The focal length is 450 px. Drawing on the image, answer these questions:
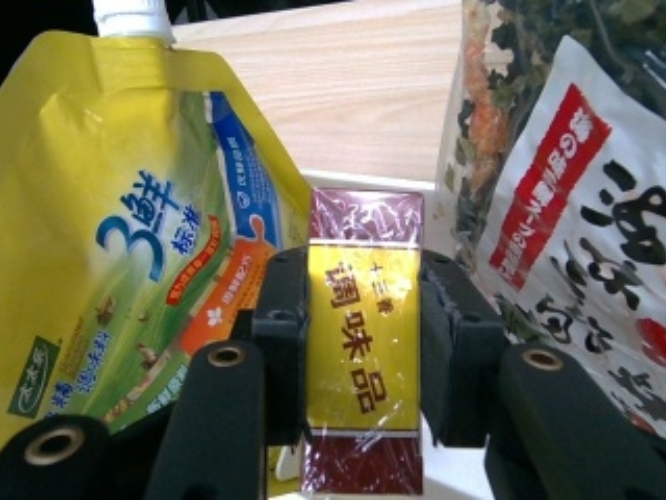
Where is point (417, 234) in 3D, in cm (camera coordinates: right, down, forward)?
(1.7, -0.3, 9.5)

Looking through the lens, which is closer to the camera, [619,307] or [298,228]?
[619,307]

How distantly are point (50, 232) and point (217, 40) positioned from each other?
0.372m

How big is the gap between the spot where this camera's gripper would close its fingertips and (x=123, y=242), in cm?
6.4

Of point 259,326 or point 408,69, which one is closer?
point 259,326

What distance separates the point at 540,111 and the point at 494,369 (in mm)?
53

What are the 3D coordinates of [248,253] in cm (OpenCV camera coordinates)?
(-3.1, 0.1, 16.6)

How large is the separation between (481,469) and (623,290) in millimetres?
159

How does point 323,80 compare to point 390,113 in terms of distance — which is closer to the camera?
point 390,113

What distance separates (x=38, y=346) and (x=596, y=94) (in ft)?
0.413

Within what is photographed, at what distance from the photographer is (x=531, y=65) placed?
90mm

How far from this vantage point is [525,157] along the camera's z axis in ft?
0.337

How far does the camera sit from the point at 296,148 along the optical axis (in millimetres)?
337

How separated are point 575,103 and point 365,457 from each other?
0.077 meters

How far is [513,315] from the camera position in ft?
0.521

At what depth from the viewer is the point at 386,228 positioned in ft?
0.312

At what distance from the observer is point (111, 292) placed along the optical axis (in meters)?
0.123

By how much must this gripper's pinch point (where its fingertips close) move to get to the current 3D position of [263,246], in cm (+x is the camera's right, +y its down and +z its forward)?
(-3.1, -0.8, 6.1)

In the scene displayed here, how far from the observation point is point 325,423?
0.289 ft

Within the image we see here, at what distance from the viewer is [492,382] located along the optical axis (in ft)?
0.247

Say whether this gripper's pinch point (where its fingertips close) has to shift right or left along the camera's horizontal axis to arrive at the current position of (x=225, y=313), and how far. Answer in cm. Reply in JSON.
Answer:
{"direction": "left", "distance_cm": 4.2}

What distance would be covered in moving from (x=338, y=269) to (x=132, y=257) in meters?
0.068

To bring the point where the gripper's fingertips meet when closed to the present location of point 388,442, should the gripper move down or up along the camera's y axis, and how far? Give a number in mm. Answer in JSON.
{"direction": "down", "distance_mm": 31}

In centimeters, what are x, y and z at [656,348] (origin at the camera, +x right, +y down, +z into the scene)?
(6.9, 2.1, 9.9)

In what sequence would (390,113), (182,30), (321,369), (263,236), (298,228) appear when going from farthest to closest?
(182,30), (390,113), (298,228), (263,236), (321,369)

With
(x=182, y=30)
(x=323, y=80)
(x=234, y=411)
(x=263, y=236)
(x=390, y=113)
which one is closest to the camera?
(x=234, y=411)

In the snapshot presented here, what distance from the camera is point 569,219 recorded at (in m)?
0.099
